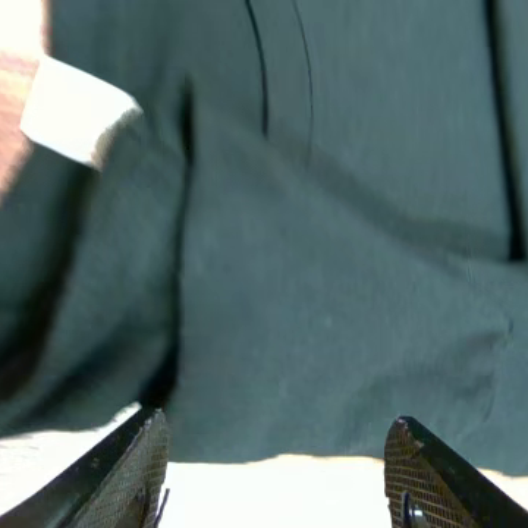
1. how far is the small white label at (78, 107) off the gripper centerline, left or right (centimeters)? Answer in JSON. Use signs: + is right.
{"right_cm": -7.0}
2. What forward advance puts the fingertips level with the dark fabric at (407, 220) (centimeters)? Answer in JSON.
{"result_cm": 14.5}
3. how much to nudge the hand left or right for the dark fabric at (407, 220)
Use centimeters. Answer in JSON. Count right as positive.
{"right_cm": 6.2}
4. Find the gripper-frame vertical offset from the pointing axis to the small white label at (78, 107). Use centimeters. Answer in JSON. Use signs: + is down.
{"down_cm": -4.9}
5. How far does the hand need to go straight ahead to be even with the small white label at (78, 107) (centimeters)? Answer in JSON.
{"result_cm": 10.3}
